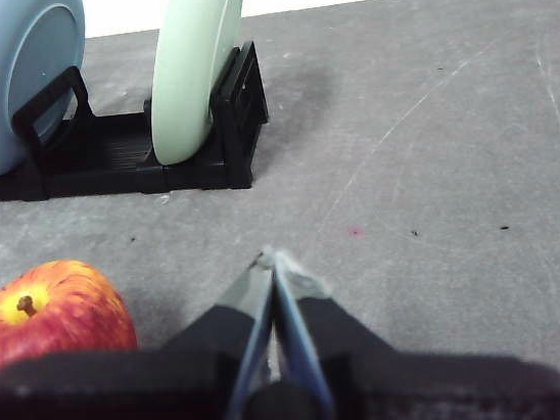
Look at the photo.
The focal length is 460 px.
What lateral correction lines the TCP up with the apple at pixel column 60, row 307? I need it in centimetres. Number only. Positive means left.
9.3
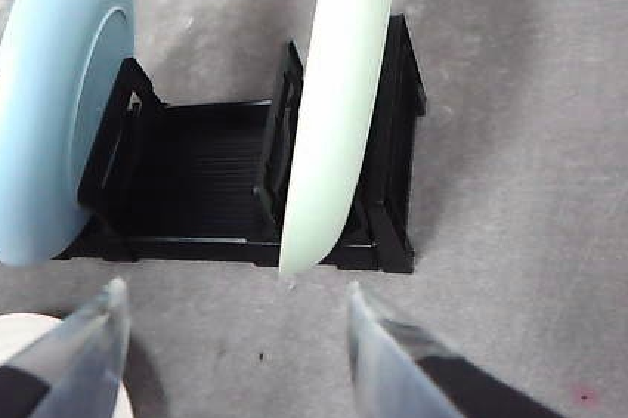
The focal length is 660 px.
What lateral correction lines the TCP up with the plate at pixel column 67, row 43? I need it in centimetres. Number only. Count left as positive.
7.9
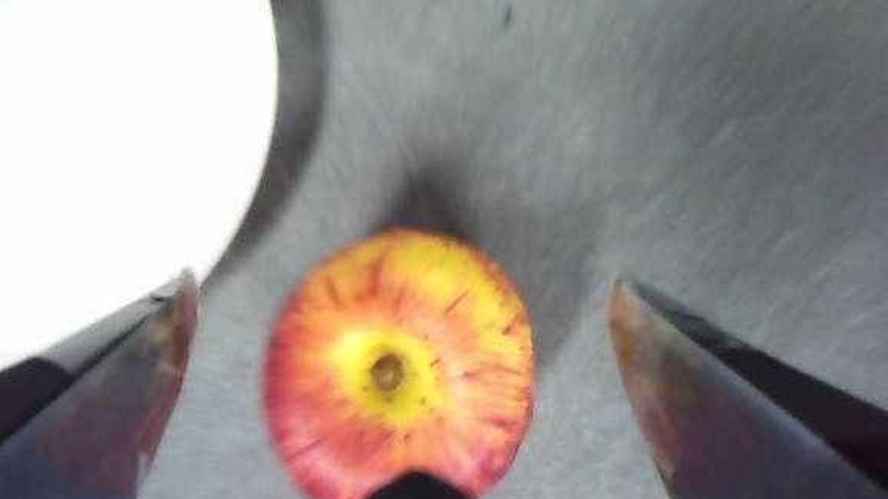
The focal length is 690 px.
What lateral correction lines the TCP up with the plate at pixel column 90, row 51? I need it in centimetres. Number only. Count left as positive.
10.2
